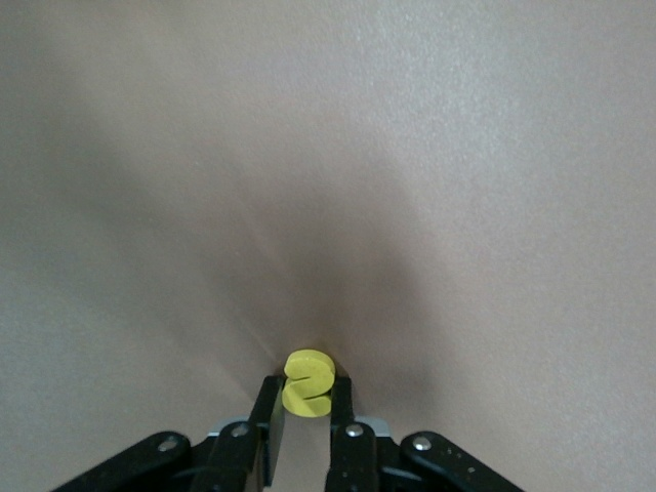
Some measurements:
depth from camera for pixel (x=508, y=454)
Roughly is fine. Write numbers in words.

Sixteen centimetres

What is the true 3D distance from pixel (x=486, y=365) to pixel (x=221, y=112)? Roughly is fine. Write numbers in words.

Thirteen centimetres

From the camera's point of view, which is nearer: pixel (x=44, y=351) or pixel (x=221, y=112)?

Pixel (x=221, y=112)

